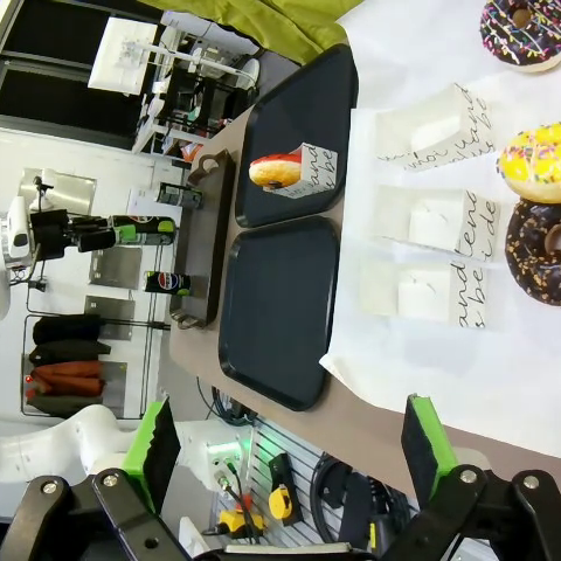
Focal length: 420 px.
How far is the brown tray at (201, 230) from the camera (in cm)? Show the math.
Real size: about 41.4 cm
Opposite edges: (191, 326), (212, 156)
Apparent size = sqrt((212 - 191)^2 + (326 - 156)^2) = 171 px
Depth = focal length * real size / apparent size = 420 * 41.4 / 171 = 101.7 cm
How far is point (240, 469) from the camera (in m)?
0.966
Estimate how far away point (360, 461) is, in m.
0.453
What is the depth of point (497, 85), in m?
0.329
